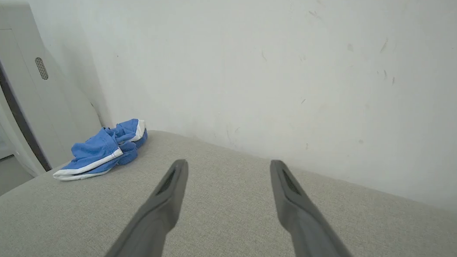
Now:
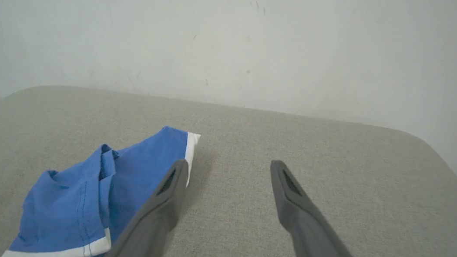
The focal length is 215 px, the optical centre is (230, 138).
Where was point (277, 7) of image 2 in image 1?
[413, 77]
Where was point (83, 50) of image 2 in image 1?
[192, 102]
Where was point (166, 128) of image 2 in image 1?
hidden
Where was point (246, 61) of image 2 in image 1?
[360, 131]
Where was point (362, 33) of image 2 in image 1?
out of view
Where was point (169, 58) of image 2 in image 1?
[270, 118]
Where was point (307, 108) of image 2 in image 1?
[438, 196]
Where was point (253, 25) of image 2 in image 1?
[377, 94]
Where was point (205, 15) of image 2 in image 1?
[319, 81]
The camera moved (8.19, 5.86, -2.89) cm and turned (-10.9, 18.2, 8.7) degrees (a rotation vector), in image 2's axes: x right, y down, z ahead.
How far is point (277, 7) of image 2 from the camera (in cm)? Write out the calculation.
In image 1: (413, 77)
Lens distortion: too large to triangulate
Depth ~ 49.2 cm
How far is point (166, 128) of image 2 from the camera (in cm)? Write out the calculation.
In image 1: hidden, so can't triangulate
Depth ~ 29.3 cm
